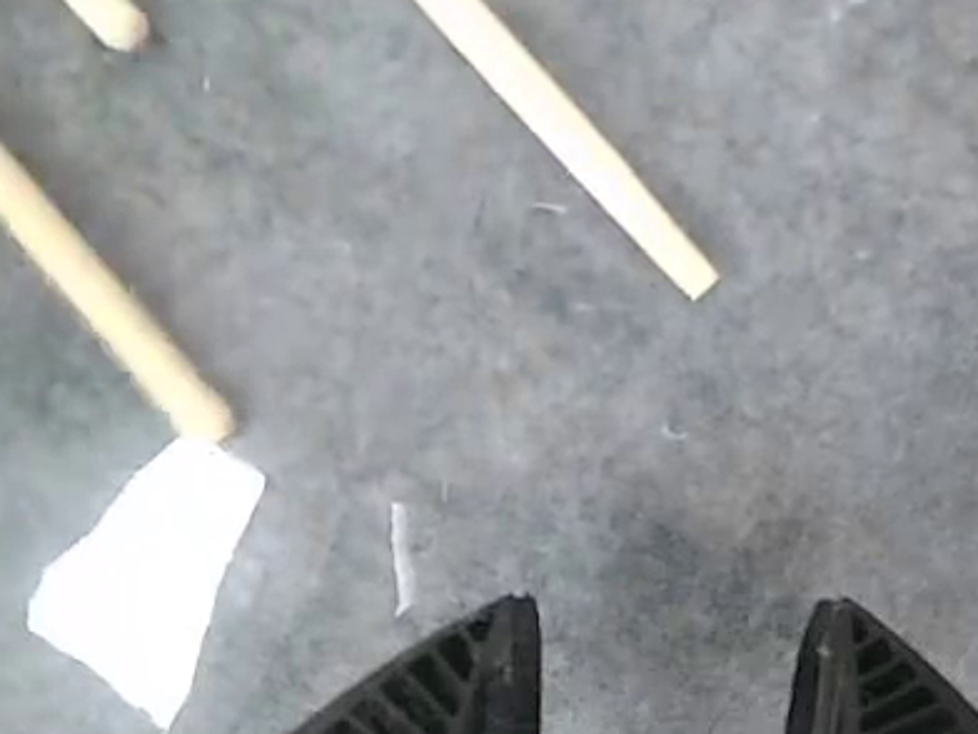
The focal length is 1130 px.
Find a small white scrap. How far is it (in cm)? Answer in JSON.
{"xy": [123, 602], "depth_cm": 15.0}
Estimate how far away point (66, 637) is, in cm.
15.1
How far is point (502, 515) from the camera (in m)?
0.14
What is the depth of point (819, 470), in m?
0.14
